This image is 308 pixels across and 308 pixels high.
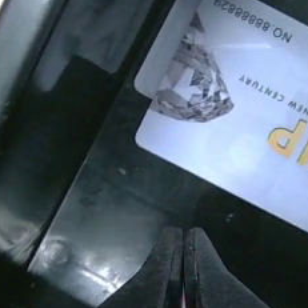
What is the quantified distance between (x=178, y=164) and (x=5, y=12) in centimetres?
8.7

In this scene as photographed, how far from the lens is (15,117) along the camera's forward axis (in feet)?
0.321

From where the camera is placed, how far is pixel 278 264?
16.3 centimetres

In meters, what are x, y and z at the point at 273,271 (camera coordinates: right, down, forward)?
(0.038, 0.037, 0.164)

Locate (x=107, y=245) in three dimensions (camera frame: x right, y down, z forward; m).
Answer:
(-0.015, 0.030, 0.170)

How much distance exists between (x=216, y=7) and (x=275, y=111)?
0.035 m

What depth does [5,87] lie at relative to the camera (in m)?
0.090

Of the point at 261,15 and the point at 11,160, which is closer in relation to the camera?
the point at 11,160

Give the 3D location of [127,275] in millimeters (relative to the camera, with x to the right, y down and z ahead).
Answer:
(-9, 40, 170)

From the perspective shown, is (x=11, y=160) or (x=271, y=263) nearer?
(x=11, y=160)

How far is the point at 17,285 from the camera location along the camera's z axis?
6.83 inches

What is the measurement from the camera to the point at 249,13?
0.153 meters

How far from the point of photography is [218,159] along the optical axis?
162mm

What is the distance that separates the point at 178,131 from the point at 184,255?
0.171 ft

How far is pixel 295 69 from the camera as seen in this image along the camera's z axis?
15.4 cm

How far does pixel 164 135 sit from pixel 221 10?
4.1cm

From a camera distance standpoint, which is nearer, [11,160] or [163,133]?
[11,160]

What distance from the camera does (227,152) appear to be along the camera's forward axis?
161 mm

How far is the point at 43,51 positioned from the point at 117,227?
8.6 centimetres

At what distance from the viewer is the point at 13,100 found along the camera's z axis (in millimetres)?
93

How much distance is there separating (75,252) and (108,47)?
0.241 feet
